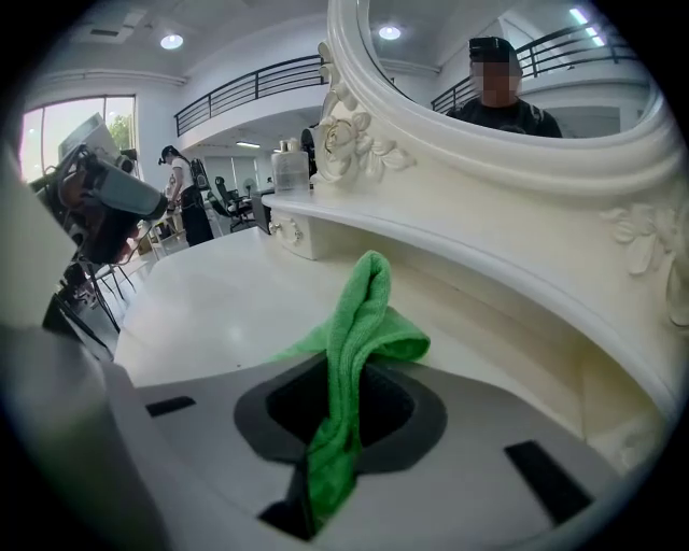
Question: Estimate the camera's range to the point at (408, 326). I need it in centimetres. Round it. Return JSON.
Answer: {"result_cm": 10}

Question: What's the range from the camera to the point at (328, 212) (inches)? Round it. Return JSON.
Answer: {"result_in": 6}

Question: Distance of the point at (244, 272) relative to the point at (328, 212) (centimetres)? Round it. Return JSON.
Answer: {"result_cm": 16}

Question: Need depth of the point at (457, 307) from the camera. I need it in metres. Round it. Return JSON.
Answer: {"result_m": 0.16}

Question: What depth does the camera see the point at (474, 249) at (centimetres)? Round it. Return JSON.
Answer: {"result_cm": 8}

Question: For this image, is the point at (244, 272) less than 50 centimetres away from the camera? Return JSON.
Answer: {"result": true}

